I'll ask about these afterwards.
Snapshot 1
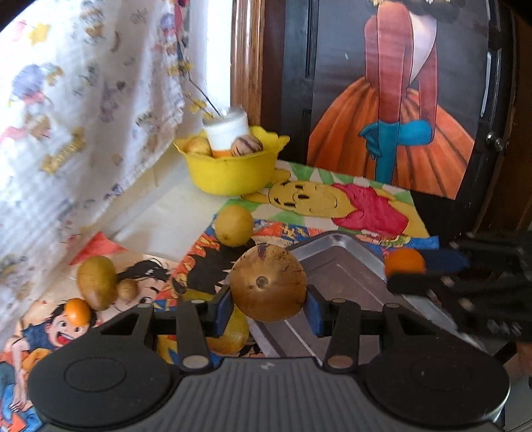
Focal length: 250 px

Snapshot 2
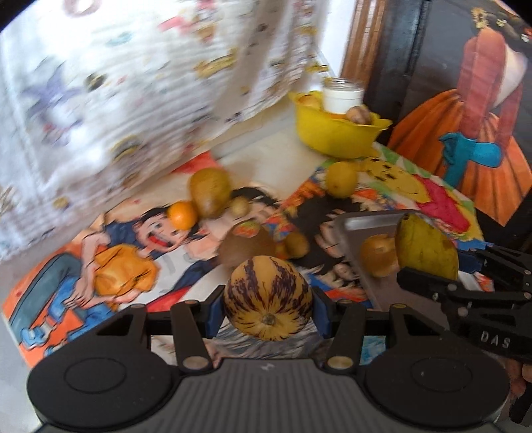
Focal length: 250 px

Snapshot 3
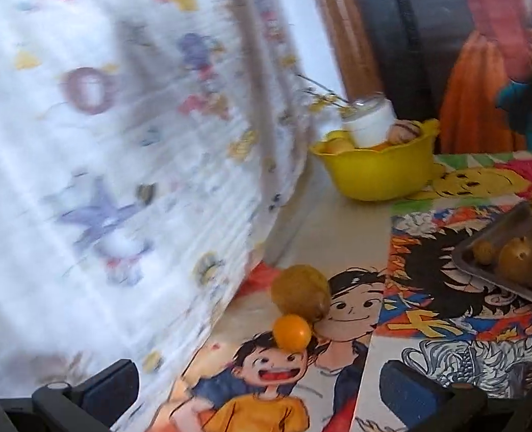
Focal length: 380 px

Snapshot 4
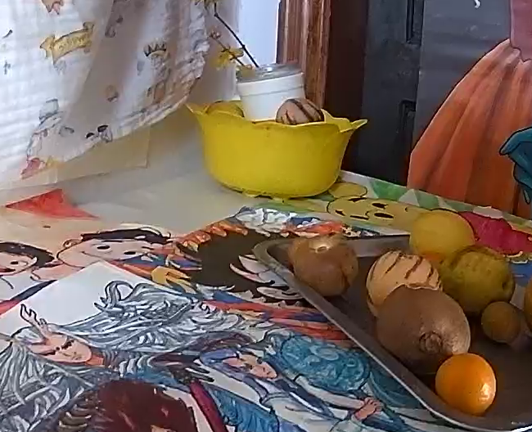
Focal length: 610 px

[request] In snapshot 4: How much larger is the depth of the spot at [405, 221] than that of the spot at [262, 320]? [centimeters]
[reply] 32.6 cm
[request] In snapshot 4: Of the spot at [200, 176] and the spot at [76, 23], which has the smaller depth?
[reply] the spot at [76, 23]
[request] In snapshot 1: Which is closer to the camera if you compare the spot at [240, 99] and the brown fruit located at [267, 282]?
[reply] the brown fruit located at [267, 282]
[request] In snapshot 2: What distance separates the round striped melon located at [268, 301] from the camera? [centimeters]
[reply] 12.2 cm
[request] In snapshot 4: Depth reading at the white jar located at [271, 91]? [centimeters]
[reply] 69.5 cm
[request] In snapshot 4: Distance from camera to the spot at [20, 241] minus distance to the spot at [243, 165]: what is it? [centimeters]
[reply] -20.9 cm
